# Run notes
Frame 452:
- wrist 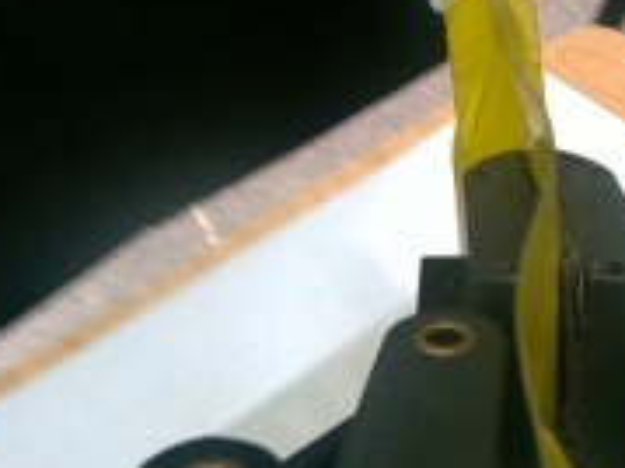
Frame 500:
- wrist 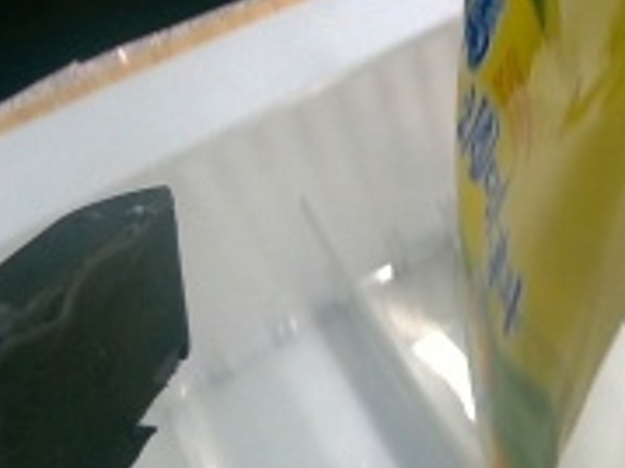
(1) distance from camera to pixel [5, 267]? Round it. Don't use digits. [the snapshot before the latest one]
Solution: one hundred twenty-five centimetres
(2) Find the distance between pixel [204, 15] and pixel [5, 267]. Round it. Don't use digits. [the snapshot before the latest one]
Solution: forty-eight centimetres
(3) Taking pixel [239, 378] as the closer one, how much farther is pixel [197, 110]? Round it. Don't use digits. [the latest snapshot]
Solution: ten centimetres
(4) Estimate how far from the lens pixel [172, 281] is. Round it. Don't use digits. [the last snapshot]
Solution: nine centimetres
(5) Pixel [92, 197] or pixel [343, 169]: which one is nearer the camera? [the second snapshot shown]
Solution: pixel [343, 169]
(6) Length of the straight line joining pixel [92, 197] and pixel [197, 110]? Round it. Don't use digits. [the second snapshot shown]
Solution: six centimetres
